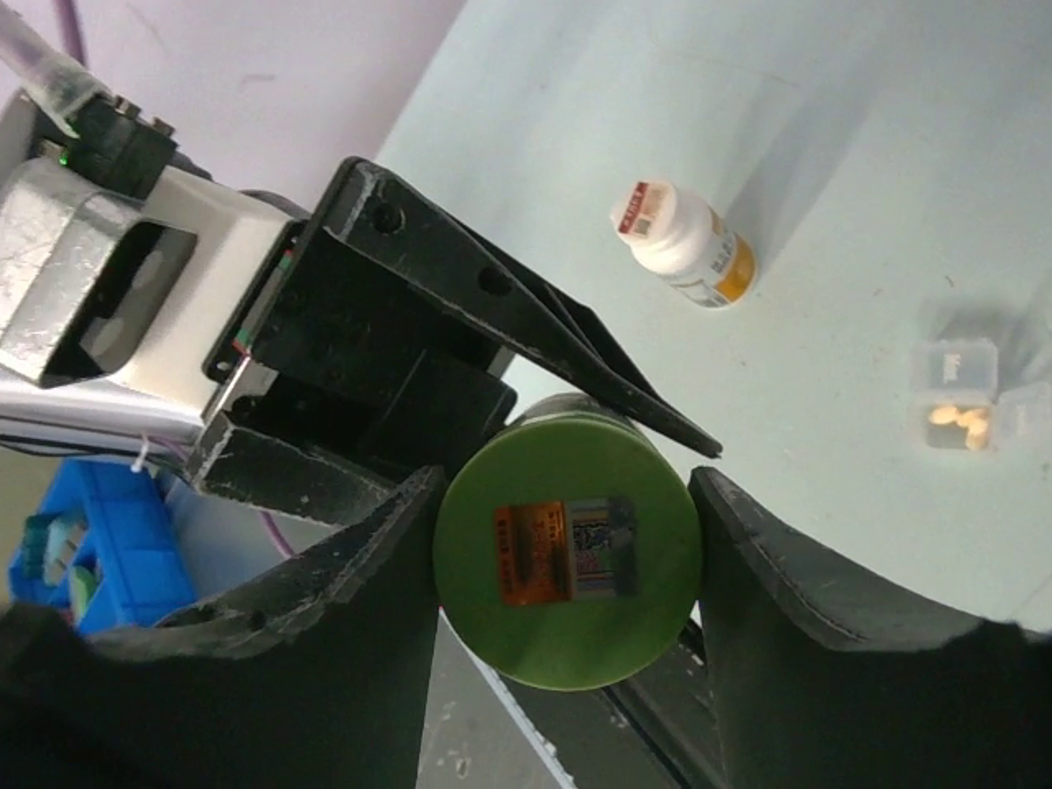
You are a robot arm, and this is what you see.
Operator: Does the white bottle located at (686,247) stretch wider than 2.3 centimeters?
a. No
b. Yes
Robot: b. Yes
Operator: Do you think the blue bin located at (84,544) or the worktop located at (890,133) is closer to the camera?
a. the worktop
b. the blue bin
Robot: a. the worktop
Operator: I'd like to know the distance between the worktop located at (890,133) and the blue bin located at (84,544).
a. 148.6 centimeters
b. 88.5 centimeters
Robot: b. 88.5 centimeters
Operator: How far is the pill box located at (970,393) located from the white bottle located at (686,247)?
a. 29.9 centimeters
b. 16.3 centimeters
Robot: b. 16.3 centimeters
